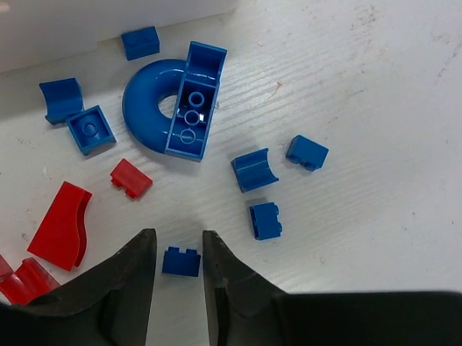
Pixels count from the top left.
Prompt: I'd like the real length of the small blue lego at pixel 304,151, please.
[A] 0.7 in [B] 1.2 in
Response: [A] 0.7 in

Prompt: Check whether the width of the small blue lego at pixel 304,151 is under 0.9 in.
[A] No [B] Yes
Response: [B] Yes

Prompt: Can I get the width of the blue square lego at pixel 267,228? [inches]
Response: 0.5 in

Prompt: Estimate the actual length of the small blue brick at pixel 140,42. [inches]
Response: 0.6 in

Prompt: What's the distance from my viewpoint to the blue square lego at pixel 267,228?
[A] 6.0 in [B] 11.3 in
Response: [A] 6.0 in

